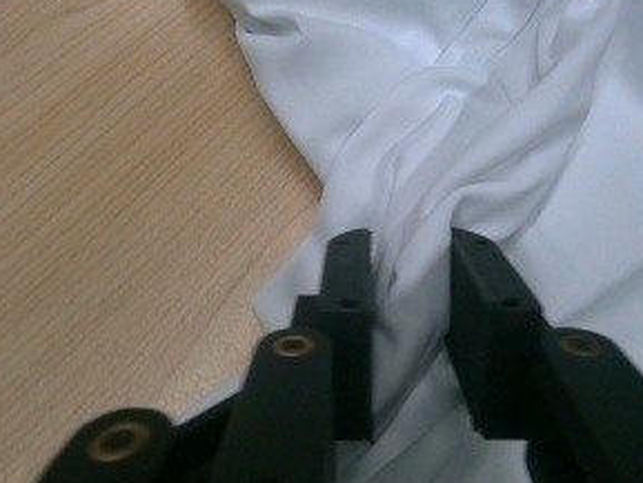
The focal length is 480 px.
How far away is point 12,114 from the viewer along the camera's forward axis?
141mm

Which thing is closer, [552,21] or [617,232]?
[617,232]

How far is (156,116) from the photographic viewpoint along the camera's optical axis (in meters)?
0.14

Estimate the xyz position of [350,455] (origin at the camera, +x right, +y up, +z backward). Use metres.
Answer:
(0.006, -0.040, -0.089)

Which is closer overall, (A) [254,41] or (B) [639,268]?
(B) [639,268]

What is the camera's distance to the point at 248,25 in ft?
0.44

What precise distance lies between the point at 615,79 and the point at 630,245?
0.174 ft

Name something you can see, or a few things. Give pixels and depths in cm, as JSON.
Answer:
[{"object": "white cloth", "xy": [552, 143], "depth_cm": 11.6}]

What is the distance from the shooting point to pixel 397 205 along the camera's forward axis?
10.5 centimetres

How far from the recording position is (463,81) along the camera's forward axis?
12.2 centimetres

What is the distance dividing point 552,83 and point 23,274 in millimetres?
141

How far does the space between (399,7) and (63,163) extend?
0.10 metres

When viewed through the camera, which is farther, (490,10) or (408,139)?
(490,10)

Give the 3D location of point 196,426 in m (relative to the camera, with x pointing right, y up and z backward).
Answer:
(-0.017, -0.025, -0.066)

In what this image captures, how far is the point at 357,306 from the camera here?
0.08 metres

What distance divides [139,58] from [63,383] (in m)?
0.09

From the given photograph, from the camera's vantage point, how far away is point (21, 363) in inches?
4.62

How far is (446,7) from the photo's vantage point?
134 millimetres
